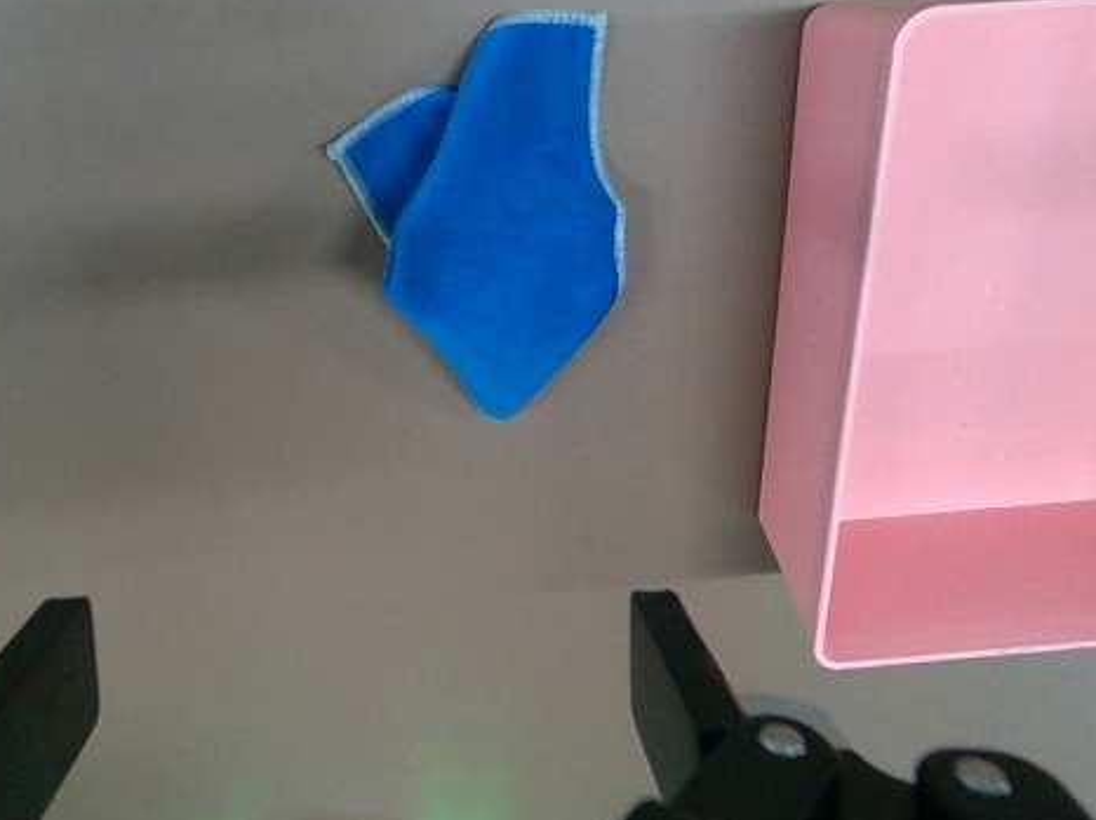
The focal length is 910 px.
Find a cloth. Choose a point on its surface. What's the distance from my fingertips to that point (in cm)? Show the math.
Where the fingertips would meet: at (366, 607), depth ≈ 16.4 cm
Cloth: at (497, 214), depth ≈ 42.8 cm
Ahead = object depth - fingertip depth = 42.8 - 16.4 = 26.4 cm
Right of the fingertips ≈ 4.4 cm
Down from the fingertips ≈ -8.8 cm
Distance = √(ahead² + right² + down²) = √(26.4² + 4.4² + (-8.8)²) = 28.2 cm
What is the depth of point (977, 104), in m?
0.442
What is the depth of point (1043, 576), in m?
0.491
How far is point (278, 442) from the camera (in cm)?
50.3
